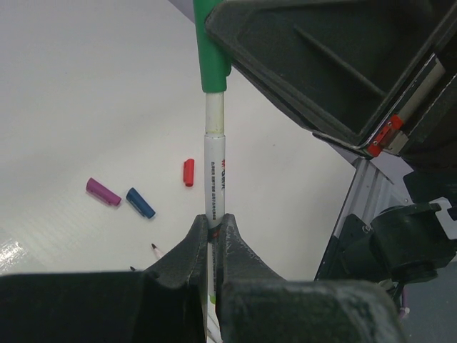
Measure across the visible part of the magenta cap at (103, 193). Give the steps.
True span ≈ 4.1 cm
Edges: (87, 183), (119, 204)
Span in pixels = √((119 - 87)² + (204 - 183)²) = 38 px
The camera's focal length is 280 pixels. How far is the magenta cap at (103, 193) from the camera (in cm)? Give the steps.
Distance from the camera = focal length · true span / span in pixels = 280 · 4.1 / 38 = 30.2 cm
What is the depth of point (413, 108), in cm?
12.1
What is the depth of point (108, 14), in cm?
49.8
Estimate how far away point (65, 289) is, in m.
0.033
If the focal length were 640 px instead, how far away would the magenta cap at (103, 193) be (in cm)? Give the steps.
Distance from the camera = focal length · true span / span in pixels = 640 · 4.1 / 38 = 69.1 cm
